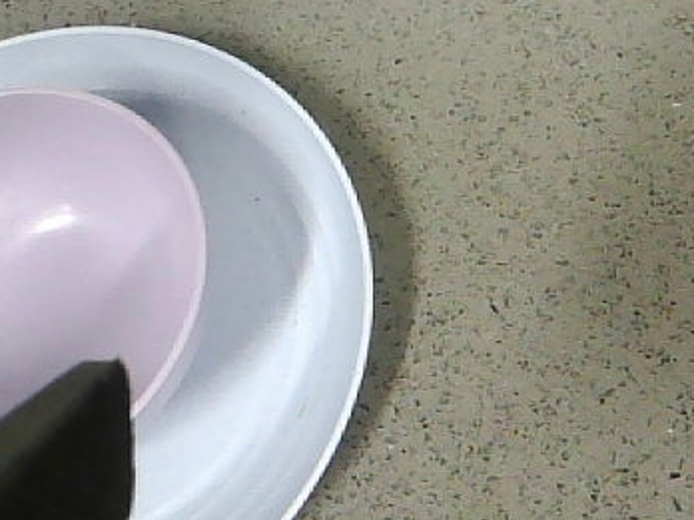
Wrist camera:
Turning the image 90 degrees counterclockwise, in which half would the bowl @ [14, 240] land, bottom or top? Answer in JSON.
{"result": "bottom"}
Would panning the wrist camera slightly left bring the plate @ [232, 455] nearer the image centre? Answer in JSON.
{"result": "yes"}
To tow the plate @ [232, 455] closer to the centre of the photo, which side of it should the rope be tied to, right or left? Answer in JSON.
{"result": "right"}
